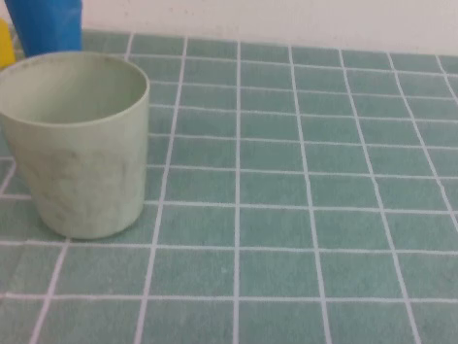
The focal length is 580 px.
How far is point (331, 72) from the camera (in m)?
0.56
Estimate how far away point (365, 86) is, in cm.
55.1
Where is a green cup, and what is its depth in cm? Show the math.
Pixel: (74, 108)
Edges: (74, 52), (74, 236)
Apparent size = 236 - 52 = 184 px
Real size ≈ 10.6 cm
Distance = focal length × real size / apparent size = 580 × 10.6 / 184 = 33.4 cm
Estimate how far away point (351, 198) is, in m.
0.42
